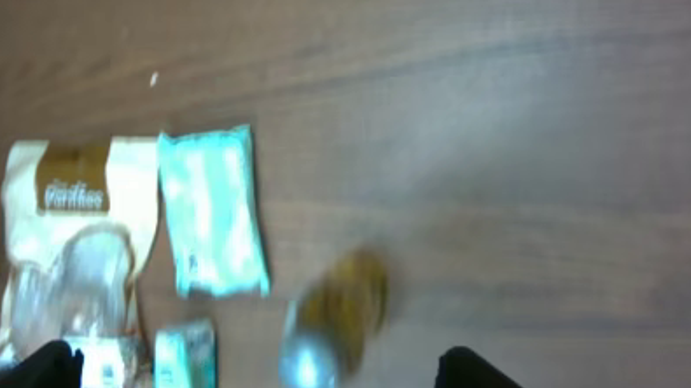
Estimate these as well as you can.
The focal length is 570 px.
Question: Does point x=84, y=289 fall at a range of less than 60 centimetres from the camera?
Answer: yep

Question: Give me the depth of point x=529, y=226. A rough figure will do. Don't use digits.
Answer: forty-one centimetres

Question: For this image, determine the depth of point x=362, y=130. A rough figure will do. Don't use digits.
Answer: forty-three centimetres

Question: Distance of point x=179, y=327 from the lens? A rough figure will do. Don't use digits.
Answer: forty-two centimetres

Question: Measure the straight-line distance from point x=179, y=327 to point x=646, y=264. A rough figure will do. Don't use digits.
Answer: thirty-three centimetres

